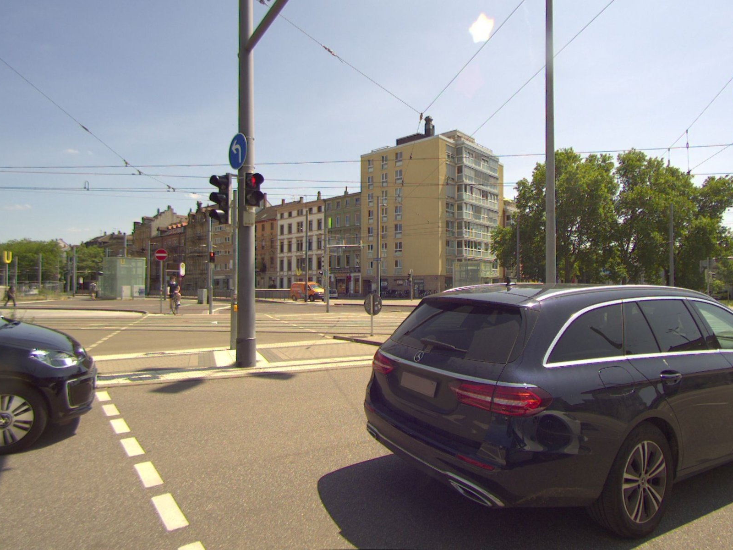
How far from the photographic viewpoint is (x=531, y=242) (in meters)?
63.9

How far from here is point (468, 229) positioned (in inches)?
2719

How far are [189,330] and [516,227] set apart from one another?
55962 millimetres

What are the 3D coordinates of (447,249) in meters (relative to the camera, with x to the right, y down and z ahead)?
(12.12, -3.63, 67.23)

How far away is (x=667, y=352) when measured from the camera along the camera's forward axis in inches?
121

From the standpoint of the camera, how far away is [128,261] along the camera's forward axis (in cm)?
4694

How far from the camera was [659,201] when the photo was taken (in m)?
57.9

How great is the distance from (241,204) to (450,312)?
5.72 metres

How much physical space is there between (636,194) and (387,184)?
3464cm

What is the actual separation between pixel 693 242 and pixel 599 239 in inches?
457

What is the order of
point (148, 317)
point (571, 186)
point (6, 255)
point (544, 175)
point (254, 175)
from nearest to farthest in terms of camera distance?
point (254, 175)
point (544, 175)
point (148, 317)
point (6, 255)
point (571, 186)

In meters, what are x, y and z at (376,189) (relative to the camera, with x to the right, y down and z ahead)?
(1.68, -13.30, 72.80)

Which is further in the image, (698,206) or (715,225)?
(698,206)

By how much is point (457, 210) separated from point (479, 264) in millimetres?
21304

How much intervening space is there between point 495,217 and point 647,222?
25.6 metres

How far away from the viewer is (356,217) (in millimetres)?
75846

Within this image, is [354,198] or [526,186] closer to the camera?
[526,186]

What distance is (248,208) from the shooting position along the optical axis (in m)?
7.72

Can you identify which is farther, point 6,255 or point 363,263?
point 363,263

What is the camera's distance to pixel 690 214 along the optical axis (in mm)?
60519

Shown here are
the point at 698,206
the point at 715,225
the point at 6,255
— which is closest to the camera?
the point at 6,255

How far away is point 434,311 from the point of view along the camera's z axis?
2.86 m

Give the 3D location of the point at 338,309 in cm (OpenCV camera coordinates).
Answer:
(-156, 184, 2496)
